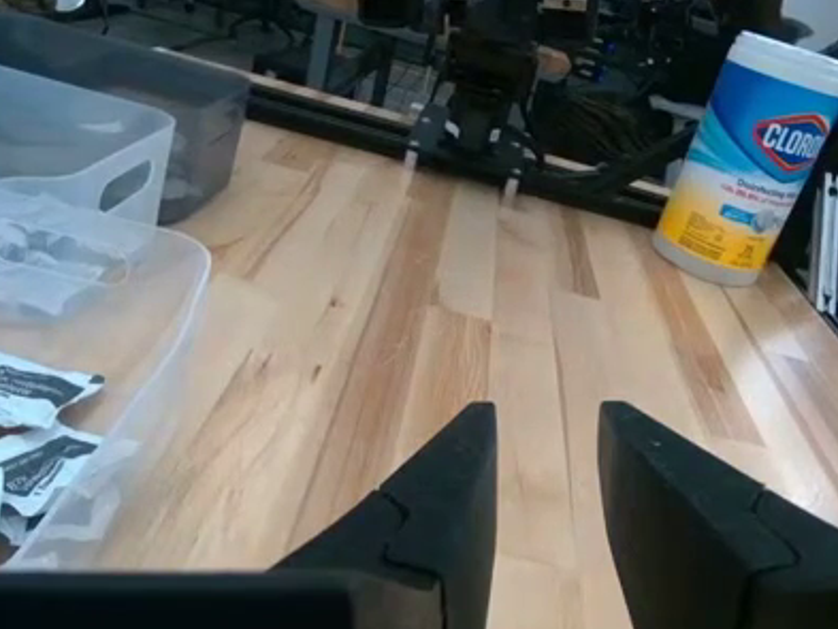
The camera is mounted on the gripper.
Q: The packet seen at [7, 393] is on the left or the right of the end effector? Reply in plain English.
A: Left!
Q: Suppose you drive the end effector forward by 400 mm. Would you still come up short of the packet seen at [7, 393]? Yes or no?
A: no
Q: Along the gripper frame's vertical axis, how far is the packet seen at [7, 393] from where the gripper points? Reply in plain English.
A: Shift 70 mm down.
